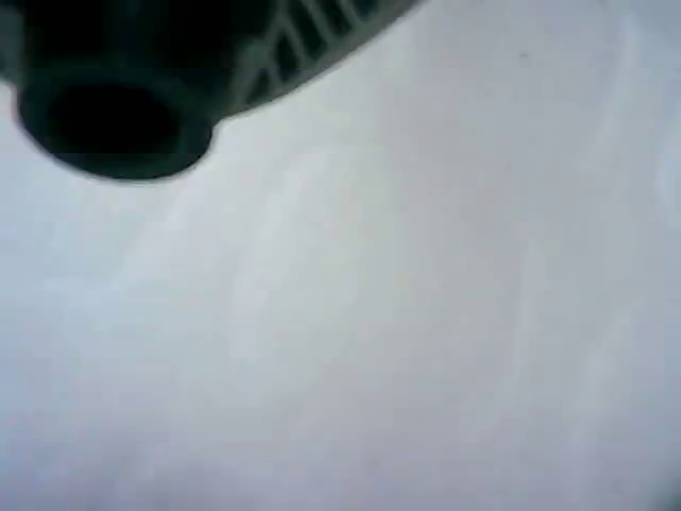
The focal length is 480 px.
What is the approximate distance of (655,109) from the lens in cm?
18.3

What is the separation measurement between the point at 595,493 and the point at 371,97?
0.234 metres

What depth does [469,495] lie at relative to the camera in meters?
0.258

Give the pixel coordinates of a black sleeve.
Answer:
(111, 133)

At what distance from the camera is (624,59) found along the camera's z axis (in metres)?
0.177

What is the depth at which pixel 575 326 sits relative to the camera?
0.218m

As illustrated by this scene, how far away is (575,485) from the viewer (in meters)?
0.254

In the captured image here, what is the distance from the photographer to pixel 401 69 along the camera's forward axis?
0.593ft

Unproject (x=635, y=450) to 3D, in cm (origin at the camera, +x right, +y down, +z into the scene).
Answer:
(14.4, 9.9, 24.4)

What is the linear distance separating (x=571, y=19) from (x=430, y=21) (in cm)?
5.1

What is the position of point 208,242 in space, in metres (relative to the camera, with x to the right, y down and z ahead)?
(-0.063, -0.006, 0.209)

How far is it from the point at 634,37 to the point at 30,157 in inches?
9.41

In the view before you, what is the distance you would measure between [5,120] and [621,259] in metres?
0.261

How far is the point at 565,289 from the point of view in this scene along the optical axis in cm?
21.2

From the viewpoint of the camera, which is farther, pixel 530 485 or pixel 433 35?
pixel 530 485

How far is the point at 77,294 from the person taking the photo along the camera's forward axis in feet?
0.723

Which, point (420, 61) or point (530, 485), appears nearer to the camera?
point (420, 61)
